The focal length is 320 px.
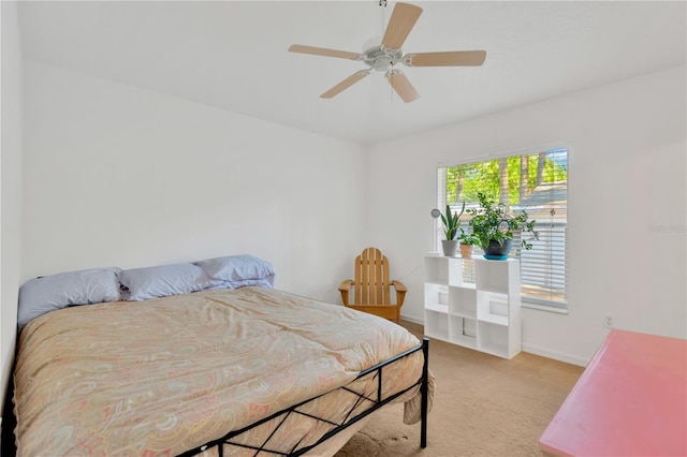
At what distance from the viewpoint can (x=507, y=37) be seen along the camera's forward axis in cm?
213

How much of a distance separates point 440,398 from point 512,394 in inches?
22.0

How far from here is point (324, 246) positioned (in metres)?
4.38

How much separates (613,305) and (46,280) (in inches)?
176

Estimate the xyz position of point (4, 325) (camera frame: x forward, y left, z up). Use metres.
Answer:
(1.35, 1.42, -0.41)

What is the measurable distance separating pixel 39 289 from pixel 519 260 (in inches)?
159

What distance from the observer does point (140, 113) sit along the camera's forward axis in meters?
2.92

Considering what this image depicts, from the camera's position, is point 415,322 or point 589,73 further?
point 415,322

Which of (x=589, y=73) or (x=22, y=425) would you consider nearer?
(x=22, y=425)

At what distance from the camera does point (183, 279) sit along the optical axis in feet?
9.11

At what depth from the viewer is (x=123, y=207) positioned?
2844 mm

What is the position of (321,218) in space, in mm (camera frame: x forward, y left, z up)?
(4352, 297, 138)

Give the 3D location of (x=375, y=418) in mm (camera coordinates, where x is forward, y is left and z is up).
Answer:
(2121, -209, -1255)

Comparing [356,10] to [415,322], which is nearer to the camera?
[356,10]

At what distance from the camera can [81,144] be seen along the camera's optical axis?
2.64 metres

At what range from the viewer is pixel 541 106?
10.4 feet

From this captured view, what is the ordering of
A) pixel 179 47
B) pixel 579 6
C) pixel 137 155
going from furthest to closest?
1. pixel 137 155
2. pixel 179 47
3. pixel 579 6

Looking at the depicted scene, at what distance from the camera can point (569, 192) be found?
303 cm

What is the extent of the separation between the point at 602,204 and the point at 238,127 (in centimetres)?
364

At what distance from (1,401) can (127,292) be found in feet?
4.38

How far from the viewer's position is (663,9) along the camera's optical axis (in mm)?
1861

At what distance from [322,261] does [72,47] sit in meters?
3.15

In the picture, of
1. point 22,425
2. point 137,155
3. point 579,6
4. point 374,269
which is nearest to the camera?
point 22,425
